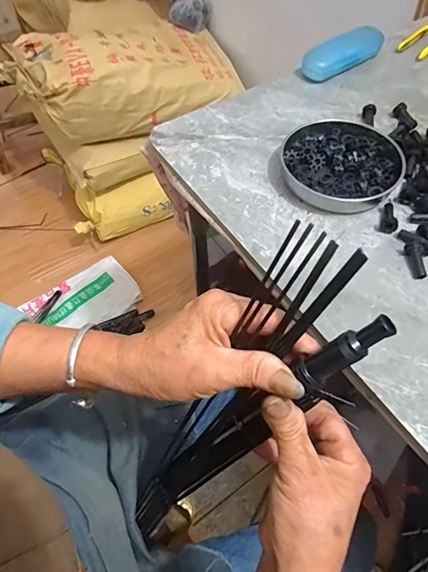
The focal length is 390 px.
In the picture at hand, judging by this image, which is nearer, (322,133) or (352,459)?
(352,459)

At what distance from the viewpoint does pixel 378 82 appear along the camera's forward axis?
606mm

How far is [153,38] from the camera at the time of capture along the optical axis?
48.21 inches

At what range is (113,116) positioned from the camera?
1.145 metres

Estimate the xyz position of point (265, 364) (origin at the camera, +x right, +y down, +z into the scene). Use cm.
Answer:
(3.3, 5.0, 25.3)

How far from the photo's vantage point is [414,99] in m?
0.585

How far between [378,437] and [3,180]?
1738 mm

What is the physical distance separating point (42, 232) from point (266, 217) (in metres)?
1.288

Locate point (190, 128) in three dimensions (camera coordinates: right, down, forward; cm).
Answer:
(-3.2, -21.8, 54.4)

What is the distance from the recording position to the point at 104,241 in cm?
145.4

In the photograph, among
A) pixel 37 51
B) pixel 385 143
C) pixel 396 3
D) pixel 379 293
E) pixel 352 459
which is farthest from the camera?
pixel 396 3

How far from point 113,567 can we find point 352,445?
24.8 cm

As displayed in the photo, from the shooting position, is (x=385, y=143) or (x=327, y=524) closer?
(x=327, y=524)

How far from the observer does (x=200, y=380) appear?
24.6 centimetres

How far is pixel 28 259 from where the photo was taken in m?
1.455

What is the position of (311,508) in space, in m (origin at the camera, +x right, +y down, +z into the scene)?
(0.059, 0.134, 0.237)

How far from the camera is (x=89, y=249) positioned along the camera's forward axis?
143.6 centimetres

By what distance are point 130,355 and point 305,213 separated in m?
0.284

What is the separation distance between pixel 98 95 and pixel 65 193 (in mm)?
537

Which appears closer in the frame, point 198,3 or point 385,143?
point 385,143

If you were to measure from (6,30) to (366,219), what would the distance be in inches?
60.12

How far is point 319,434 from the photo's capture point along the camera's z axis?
27.6 centimetres

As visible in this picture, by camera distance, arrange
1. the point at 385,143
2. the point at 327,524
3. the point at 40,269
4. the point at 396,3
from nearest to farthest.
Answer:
the point at 327,524
the point at 385,143
the point at 40,269
the point at 396,3
